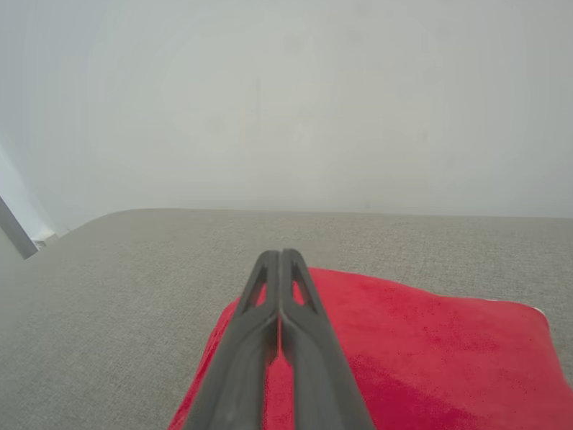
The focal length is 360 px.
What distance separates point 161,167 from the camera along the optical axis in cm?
72.0

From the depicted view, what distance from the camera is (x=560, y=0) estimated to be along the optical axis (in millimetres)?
353

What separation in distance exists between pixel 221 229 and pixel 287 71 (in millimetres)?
241

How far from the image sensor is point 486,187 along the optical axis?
0.458 meters

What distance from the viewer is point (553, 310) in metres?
0.211

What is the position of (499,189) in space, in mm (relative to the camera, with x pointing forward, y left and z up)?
(452, -275, 33)

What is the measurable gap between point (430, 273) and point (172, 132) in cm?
54.3

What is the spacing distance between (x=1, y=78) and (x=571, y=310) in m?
1.107

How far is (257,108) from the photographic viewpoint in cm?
56.2

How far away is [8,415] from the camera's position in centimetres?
25.4

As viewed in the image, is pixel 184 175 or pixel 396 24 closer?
pixel 396 24

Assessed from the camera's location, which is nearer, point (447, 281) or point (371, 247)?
point (447, 281)

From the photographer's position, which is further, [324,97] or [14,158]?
[14,158]

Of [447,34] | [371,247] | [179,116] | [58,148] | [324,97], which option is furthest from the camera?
[58,148]

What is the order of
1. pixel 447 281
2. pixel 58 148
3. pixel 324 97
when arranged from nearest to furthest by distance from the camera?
pixel 447 281 < pixel 324 97 < pixel 58 148

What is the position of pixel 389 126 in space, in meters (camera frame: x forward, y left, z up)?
(0.483, -0.138, 0.118)

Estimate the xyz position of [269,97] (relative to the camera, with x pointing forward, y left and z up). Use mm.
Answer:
(545, 25, 175)

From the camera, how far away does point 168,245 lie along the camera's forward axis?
459mm

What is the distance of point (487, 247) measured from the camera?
0.957 ft

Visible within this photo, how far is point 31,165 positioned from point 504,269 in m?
1.096

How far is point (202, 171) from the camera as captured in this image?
0.673 meters

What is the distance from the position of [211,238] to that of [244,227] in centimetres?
4.4

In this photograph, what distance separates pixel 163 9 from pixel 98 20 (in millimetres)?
153
